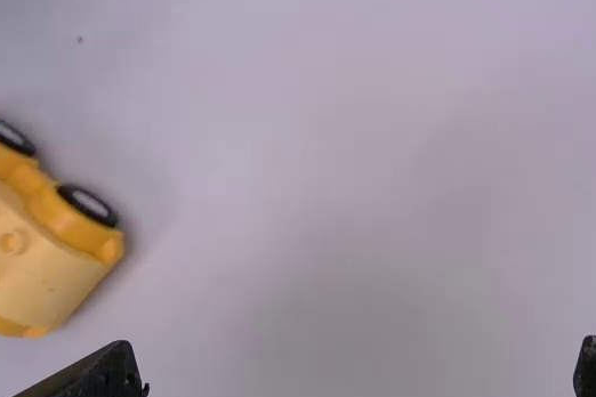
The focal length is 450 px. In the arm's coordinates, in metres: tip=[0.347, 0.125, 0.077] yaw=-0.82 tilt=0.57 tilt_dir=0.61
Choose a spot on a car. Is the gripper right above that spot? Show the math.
Car: pixel (55, 237)
Where the gripper would land: (337, 301)
Offset right in the picture ≈ -0.111 m
Offset up in the picture ≈ 0.030 m
Picture right, in the arm's axes = (cos(yaw), sin(yaw)) = (cos(-0.82), sin(-0.82)) = (0.682, -0.731)
Picture up, in the arm's axes = (-sin(yaw), cos(yaw)) = (0.731, 0.682)
Move = offset right × picture right + offset up × picture up = -0.111 × (0.682, -0.731) + 0.030 × (0.731, 0.682) = (-0.054, 0.102) m
Target = tip + move = (0.347, 0.125) + (-0.054, 0.102) = (0.293, 0.227) m
Length of the move = √((-0.054)² + 0.102²) = 0.115 m
Lined up (within 0.02 m)? 0.115 ≥ 0.02, so no
